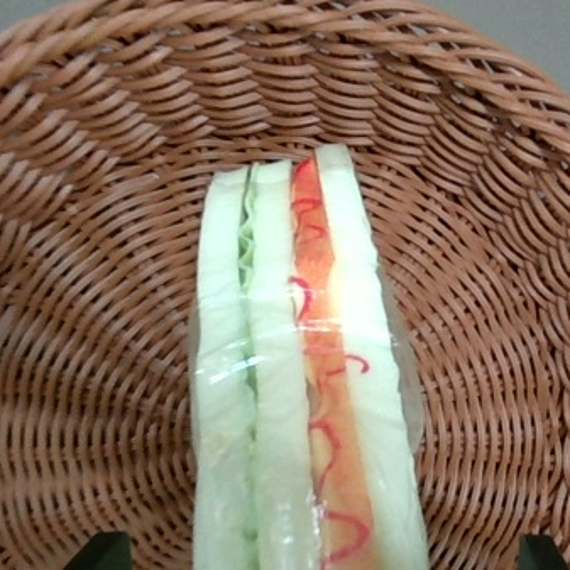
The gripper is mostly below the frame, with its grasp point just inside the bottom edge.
How far off is the basket seen at 559,345 from the fingertips in each gripper direction?
A) left: 8 centimetres, down: 3 centimetres and forward: 9 centimetres B) right: 8 centimetres, down: 3 centimetres and forward: 9 centimetres C) left: 8 centimetres, up: 3 centimetres and forward: 9 centimetres D) right: 8 centimetres, up: 3 centimetres and forward: 9 centimetres
D) right: 8 centimetres, up: 3 centimetres and forward: 9 centimetres
What's the left-right, up-down, front-back correction to get the jaws on the sandwich seen at 306,430?
A) left: 0 centimetres, down: 3 centimetres and back: 1 centimetre B) left: 0 centimetres, up: 3 centimetres and back: 1 centimetre
B) left: 0 centimetres, up: 3 centimetres and back: 1 centimetre
